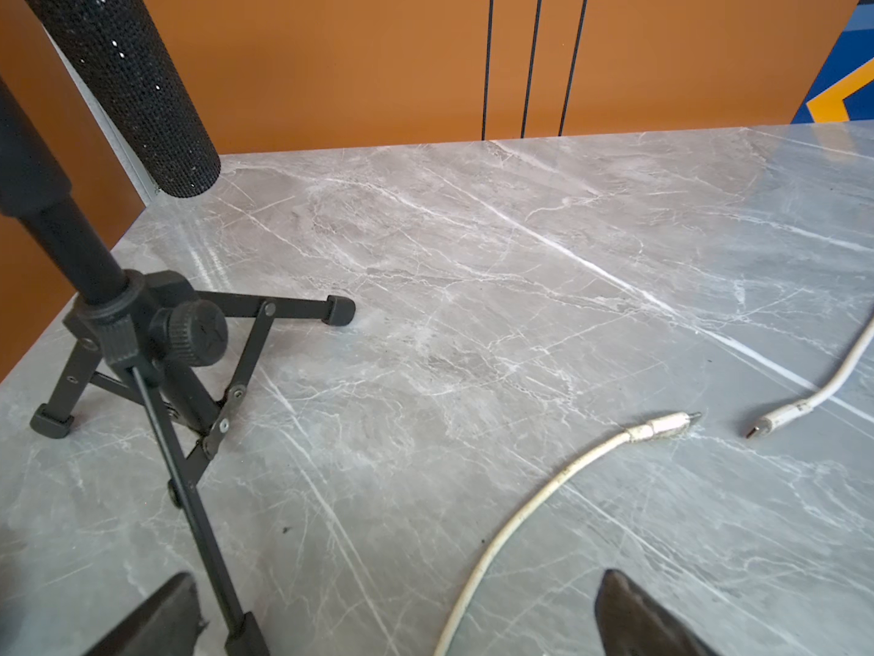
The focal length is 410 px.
Q1. wrist camera vertical offset from the tool axis to the black tripod microphone stand near (156, 330)
A1. Roughly 3.6 cm up.

Q2. How far does the arm still need to advance before the fingertips are even with the black tripod microphone stand near (156, 330)?
A2. 6.1 cm more.

Q3. Tell me the sideways offset of the black tripod microphone stand near (156, 330) relative to the end effector.
A3. 7.9 cm to the left or so.

